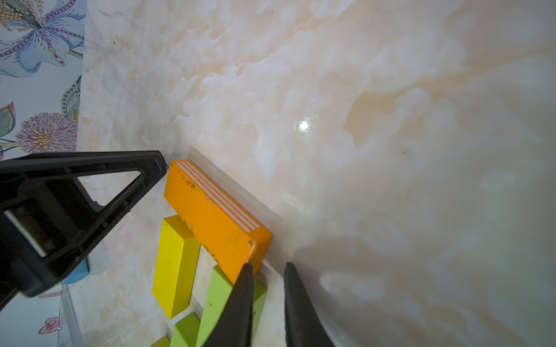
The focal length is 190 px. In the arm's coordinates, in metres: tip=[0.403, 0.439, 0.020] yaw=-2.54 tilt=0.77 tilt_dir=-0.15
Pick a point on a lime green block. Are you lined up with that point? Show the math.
Lime green block: pixel (221, 286)
Where the gripper would land if lowered straight down: (279, 275)
Gap right in the image ≈ -0.027 m
Gap up in the image ≈ -0.007 m
Image right, in the arm's axes = (cos(yaw), sin(yaw)) = (cos(-2.54), sin(-2.54)) = (-0.824, -0.566)
Image up, in the arm's axes = (-sin(yaw), cos(yaw)) = (0.566, -0.824)
Move = gap right × image right + gap up × image up = -0.027 × (-0.824, -0.566) + (-0.007) × (0.566, -0.824) = (0.018, 0.021) m
Target = tip + move = (0.403, 0.439) + (0.018, 0.021) = (0.421, 0.460) m
Distance to move = √(0.018² + 0.021²) = 0.028 m
Lined up (within 0.02 m)? 0.028 ≥ 0.02, so no
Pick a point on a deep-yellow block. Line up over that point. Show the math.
Deep-yellow block: pixel (180, 245)
Where the gripper would land if lowered straight down: (279, 275)
Gap right in the image ≈ -0.068 m
Gap up in the image ≈ 0.004 m
Image right, in the arm's axes = (cos(yaw), sin(yaw)) = (cos(-2.54), sin(-2.54)) = (-0.824, -0.566)
Image up, in the arm's axes = (-sin(yaw), cos(yaw)) = (0.566, -0.824)
Move = gap right × image right + gap up × image up = -0.068 × (-0.824, -0.566) + 0.004 × (0.566, -0.824) = (0.058, 0.035) m
Target = tip + move = (0.403, 0.439) + (0.058, 0.035) = (0.461, 0.474) m
Distance to move = √(0.058² + 0.035²) = 0.068 m
Lined up already (within 0.02 m)? 0.068 ≥ 0.02, so no
